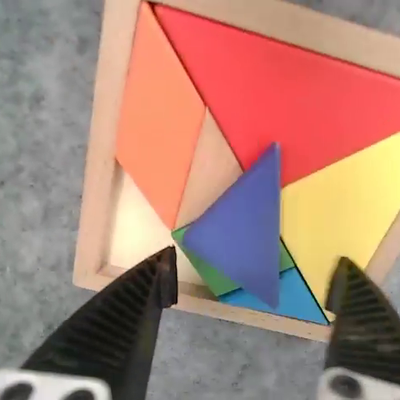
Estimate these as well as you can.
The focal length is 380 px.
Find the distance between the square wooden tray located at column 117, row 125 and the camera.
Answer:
Roughly 13.2 cm.
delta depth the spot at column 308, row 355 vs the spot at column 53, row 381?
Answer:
Roughly 13.1 cm.
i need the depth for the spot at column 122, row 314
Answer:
Roughly 9.6 cm.
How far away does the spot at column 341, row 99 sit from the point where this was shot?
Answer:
Roughly 13.0 cm.
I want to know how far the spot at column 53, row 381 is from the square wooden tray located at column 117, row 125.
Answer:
Roughly 8.4 cm.
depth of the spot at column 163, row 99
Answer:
Roughly 12.8 cm.
